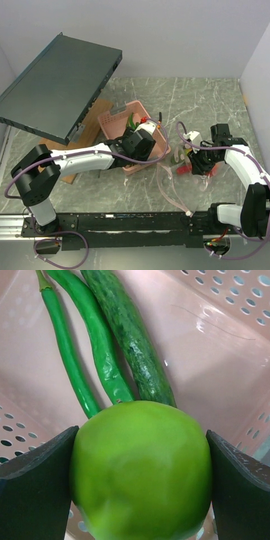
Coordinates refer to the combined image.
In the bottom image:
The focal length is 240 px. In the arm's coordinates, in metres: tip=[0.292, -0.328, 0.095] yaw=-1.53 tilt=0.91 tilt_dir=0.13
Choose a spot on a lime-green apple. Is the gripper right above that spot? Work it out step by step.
Lime-green apple: at (141, 467)
Going straight down, the gripper lands at: (145, 435)
Error right in the image ≈ 0.006 m
Error up in the image ≈ -0.008 m
Image right, in the arm's axes = (cos(yaw), sin(yaw)) = (cos(-1.53), sin(-1.53)) = (0.041, -0.999)
Image up, in the arm's axes = (-sin(yaw), cos(yaw)) = (0.999, 0.041)
Move = error right * image right + error up * image up = 0.006 * (0.041, -0.999) + (-0.008) * (0.999, 0.041) = (-0.008, -0.006) m
Goal = tip + move = (0.292, -0.328) + (-0.008, -0.006) = (0.284, -0.334) m
Distance to move = sqrt((-0.008)^2 + (-0.006)^2) = 0.010 m
Lined up (within 0.02 m)? 0.010 < 0.02, so yes
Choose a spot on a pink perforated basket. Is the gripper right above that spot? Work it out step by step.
Pink perforated basket: at (233, 343)
Going straight down, the gripper lands at: (145, 435)
Error right in the image ≈ 0.065 m
Error up in the image ≈ 0.074 m
Image right, in the arm's axes = (cos(yaw), sin(yaw)) = (cos(-1.53), sin(-1.53)) = (0.041, -0.999)
Image up, in the arm's axes = (-sin(yaw), cos(yaw)) = (0.999, 0.041)
Move = error right * image right + error up * image up = 0.065 * (0.041, -0.999) + 0.074 * (0.999, 0.041) = (0.077, -0.062) m
Goal = tip + move = (0.292, -0.328) + (0.077, -0.062) = (0.369, -0.390) m
Distance to move = sqrt(0.077^2 + (-0.062)^2) = 0.099 m
Lined up (within 0.02 m)? 0.099 >= 0.02, so no
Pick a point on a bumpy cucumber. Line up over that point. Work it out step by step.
Bumpy cucumber: at (134, 337)
Going straight down, the gripper lands at: (145, 435)
Error right in the image ≈ -0.017 m
Error up in the image ≈ 0.073 m
Image right, in the arm's axes = (cos(yaw), sin(yaw)) = (cos(-1.53), sin(-1.53)) = (0.041, -0.999)
Image up, in the arm's axes = (-sin(yaw), cos(yaw)) = (0.999, 0.041)
Move = error right * image right + error up * image up = -0.017 * (0.041, -0.999) + 0.073 * (0.999, 0.041) = (0.072, 0.020) m
Goal = tip + move = (0.292, -0.328) + (0.072, 0.020) = (0.364, -0.308) m
Distance to move = sqrt(0.072^2 + 0.020^2) = 0.075 m
Already lined up (within 0.02 m)? 0.075 >= 0.02, so no
